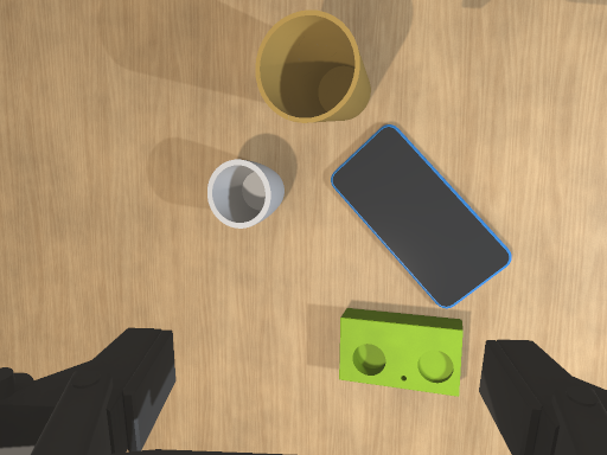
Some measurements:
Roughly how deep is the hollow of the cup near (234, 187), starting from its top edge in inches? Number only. 1.8
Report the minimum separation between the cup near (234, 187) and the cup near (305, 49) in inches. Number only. 2.1
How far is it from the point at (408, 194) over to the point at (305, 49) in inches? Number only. 5.4
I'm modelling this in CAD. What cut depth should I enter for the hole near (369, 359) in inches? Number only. 0.6
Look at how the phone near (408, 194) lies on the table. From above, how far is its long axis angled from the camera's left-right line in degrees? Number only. 47
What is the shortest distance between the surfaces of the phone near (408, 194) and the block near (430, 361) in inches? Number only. 0.4
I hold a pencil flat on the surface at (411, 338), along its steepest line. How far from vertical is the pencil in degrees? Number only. 90
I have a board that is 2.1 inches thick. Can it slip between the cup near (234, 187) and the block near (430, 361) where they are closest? yes
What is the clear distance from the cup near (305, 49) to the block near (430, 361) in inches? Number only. 6.2
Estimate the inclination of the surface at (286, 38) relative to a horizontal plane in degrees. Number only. 85
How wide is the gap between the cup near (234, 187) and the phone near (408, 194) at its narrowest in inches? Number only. 1.6
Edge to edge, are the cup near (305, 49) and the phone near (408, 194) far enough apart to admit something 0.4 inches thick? yes
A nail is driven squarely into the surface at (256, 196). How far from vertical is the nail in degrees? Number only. 0
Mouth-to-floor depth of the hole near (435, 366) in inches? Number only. 0.2
